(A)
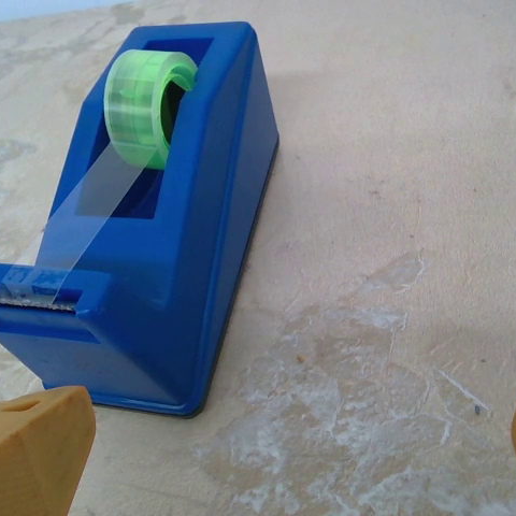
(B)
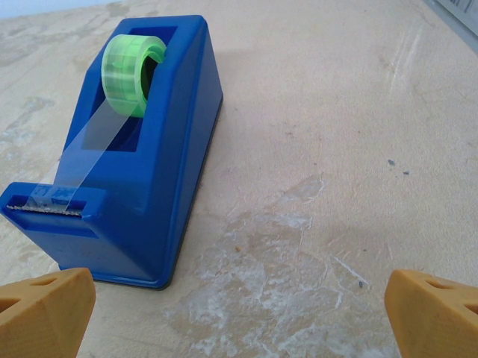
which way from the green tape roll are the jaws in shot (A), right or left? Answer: right
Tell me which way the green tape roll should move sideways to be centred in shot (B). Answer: right
